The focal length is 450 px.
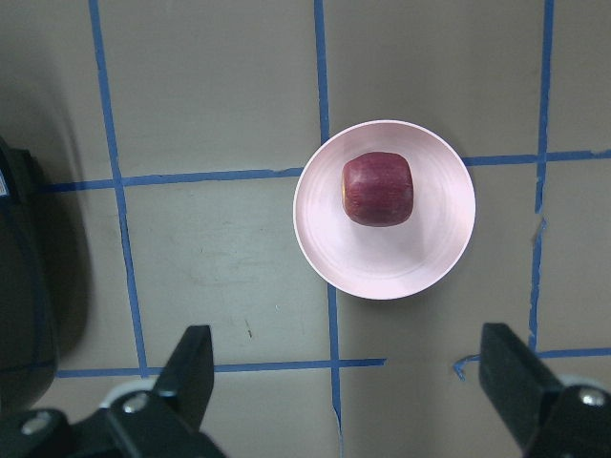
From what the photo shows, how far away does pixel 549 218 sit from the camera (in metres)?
0.511

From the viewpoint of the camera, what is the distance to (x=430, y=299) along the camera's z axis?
533 millimetres

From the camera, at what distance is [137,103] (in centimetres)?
49.6

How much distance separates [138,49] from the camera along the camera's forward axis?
48.5cm

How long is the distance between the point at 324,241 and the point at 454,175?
161 mm

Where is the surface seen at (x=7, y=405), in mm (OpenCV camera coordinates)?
(-311, 182, 451)

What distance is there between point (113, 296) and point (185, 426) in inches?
19.85

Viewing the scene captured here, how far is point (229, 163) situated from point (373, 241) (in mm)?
187

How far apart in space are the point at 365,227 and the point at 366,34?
0.209 metres

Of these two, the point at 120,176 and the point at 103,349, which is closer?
the point at 120,176

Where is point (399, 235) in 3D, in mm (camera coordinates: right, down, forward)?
(99, 9, 513)

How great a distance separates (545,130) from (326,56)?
0.833 ft

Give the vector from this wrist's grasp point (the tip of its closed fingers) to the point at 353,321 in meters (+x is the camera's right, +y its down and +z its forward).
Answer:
(0.037, 0.075, 0.381)

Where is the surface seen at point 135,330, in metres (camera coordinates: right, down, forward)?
(-0.219, 0.127, 0.549)

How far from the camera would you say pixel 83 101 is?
0.497 m

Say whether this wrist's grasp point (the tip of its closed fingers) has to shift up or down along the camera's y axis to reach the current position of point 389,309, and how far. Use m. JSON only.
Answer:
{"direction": "down", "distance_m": 0.060}

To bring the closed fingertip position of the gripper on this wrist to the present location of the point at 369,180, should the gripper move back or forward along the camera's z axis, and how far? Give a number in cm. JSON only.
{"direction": "forward", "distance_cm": 26.7}

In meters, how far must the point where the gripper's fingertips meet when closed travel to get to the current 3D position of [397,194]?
0.284

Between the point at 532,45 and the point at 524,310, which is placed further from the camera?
the point at 524,310

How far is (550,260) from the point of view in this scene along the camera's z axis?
521mm

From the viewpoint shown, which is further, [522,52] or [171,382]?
[522,52]

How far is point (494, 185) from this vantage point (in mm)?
505

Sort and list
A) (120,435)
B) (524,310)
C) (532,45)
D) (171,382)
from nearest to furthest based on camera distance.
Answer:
1. (120,435)
2. (171,382)
3. (532,45)
4. (524,310)

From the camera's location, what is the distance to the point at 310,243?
50.5 cm

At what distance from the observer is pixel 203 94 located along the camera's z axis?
1.618 feet

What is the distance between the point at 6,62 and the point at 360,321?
0.497 meters

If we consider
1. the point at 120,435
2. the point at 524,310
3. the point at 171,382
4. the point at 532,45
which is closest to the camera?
the point at 120,435
